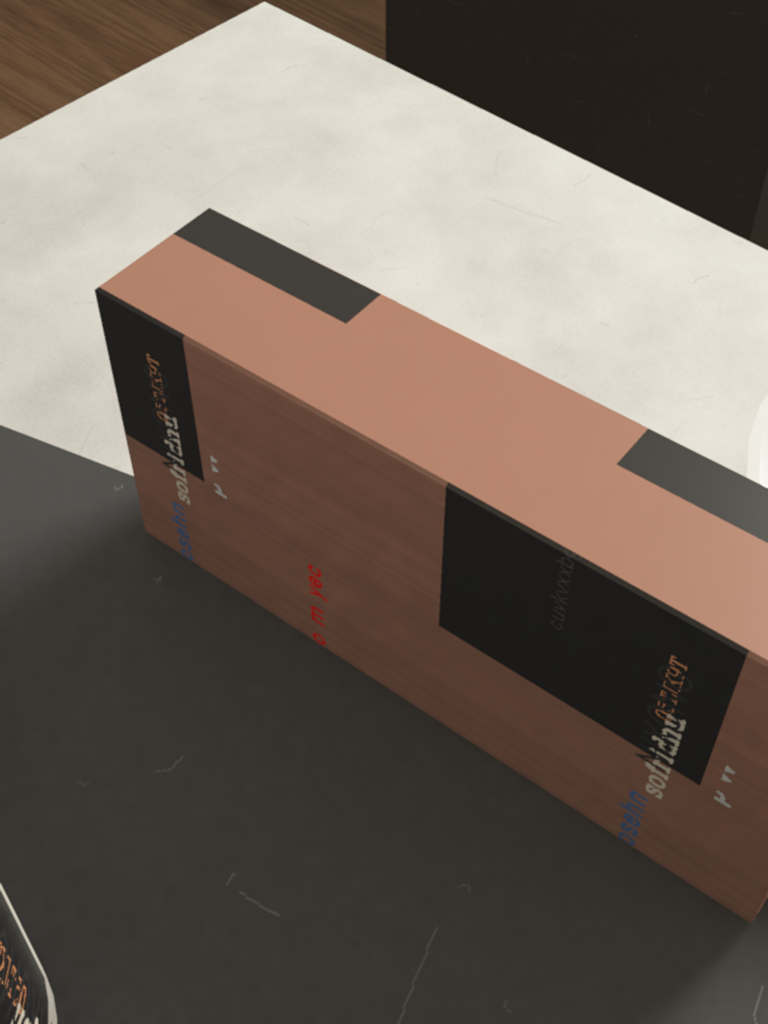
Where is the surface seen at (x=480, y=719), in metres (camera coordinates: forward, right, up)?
(0.316, 0.023, -0.049)

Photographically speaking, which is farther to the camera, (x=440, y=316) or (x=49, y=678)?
(x=440, y=316)

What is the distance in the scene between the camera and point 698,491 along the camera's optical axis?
0.865ft

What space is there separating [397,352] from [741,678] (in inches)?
3.97

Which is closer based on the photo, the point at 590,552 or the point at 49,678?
the point at 590,552

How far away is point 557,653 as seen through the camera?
27.8 centimetres

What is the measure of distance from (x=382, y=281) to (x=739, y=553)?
21.6 cm

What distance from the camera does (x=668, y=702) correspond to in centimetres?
26.4

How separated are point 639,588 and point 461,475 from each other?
0.140 feet

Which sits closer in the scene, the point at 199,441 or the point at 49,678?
the point at 199,441

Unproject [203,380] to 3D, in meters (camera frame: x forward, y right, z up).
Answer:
(0.299, -0.040, 0.029)

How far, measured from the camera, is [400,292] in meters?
0.437

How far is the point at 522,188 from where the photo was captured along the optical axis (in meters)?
0.474

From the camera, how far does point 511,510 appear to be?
0.261 meters

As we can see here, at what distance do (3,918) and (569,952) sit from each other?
126 mm

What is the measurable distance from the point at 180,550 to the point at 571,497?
13.7 cm

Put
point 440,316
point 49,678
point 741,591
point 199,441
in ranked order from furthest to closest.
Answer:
point 440,316
point 49,678
point 199,441
point 741,591

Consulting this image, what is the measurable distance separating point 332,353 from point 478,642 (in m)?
0.071

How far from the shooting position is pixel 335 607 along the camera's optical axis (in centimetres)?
32.7

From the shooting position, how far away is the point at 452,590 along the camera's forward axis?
288 millimetres

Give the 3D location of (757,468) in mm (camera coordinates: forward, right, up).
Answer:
(329, 92, 11)

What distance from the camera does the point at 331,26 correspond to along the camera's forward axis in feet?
6.706

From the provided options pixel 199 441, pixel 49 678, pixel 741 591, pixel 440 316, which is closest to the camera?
pixel 741 591
